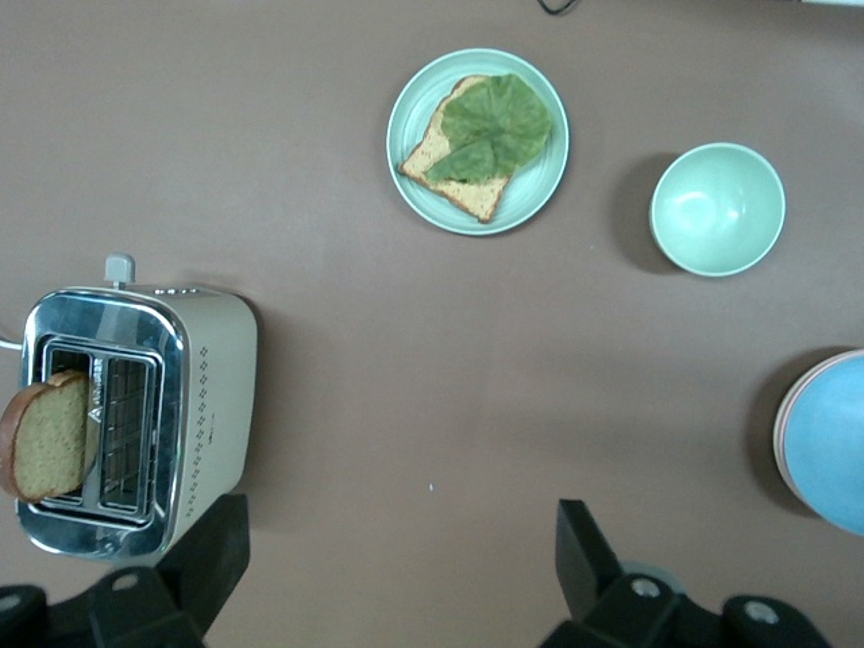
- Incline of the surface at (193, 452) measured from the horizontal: 88 deg
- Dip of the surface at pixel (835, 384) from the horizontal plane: 10 deg
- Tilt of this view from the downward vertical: 6 deg
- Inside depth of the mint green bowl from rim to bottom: 1.3 in
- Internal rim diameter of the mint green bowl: 4.9 in
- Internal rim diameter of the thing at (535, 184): 7.4 in
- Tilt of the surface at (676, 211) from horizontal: 13 deg
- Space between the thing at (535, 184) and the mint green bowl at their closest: 3.8 in
